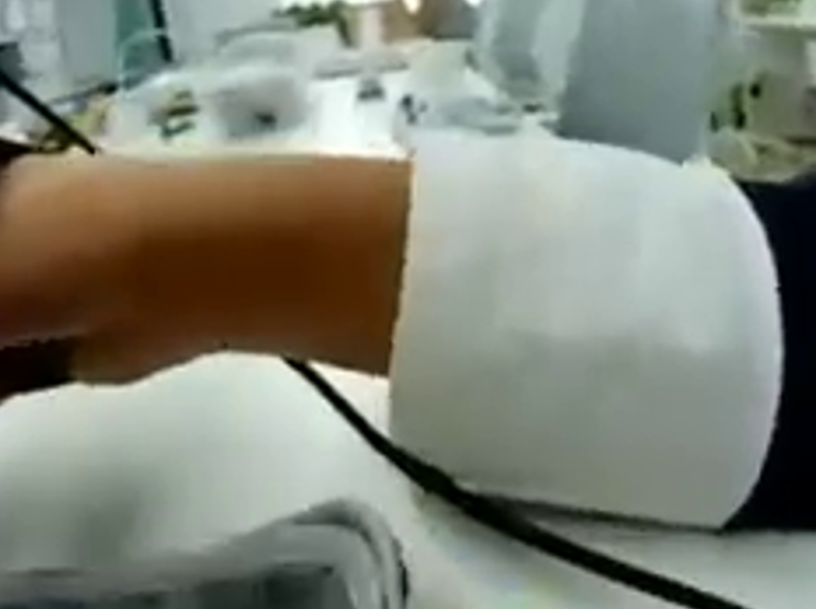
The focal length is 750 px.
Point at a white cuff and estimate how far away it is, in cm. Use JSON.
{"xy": [590, 306], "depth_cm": 16.5}
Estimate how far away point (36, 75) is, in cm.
424.8
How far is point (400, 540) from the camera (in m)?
0.188
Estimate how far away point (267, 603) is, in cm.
16.1
